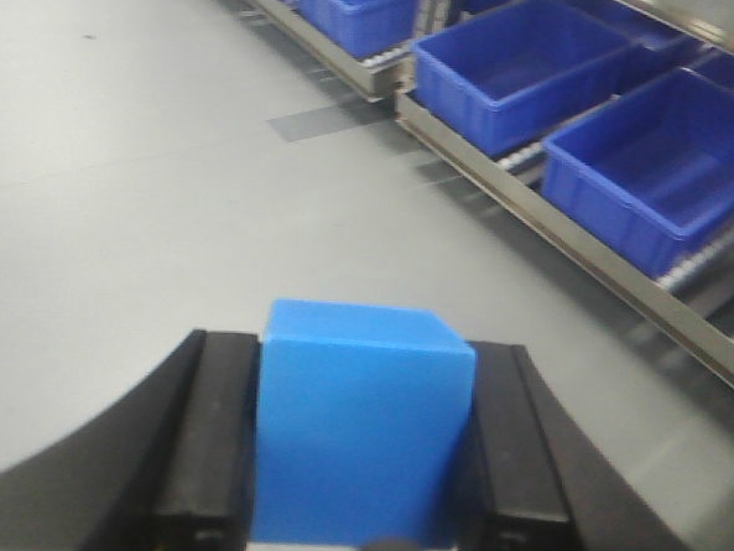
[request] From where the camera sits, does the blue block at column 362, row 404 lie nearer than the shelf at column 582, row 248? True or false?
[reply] true
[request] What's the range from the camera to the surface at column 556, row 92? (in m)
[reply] roughly 1.496 m
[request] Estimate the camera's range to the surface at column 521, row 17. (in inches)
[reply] roughly 66.2 in
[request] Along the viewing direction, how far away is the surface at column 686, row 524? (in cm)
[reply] roughly 114.5 cm
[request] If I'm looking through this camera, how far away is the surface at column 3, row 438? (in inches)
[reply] roughly 43.5 in
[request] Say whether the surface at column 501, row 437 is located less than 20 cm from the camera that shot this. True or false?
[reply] true
